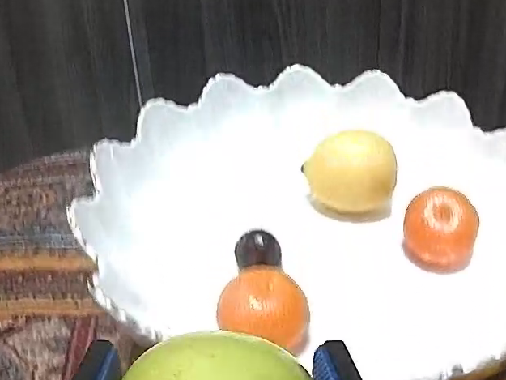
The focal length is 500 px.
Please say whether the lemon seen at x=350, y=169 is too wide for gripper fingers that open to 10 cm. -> no
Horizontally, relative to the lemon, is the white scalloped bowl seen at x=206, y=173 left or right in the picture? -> left
